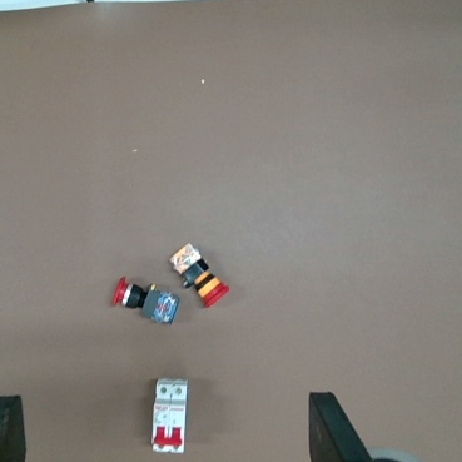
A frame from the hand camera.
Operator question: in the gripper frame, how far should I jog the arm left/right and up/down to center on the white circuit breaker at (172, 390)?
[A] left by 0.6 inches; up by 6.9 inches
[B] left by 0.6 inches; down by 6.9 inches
[B] left by 0.6 inches; down by 6.9 inches
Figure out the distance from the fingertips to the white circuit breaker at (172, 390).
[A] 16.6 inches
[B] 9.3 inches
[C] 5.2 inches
[A] 16.6 inches
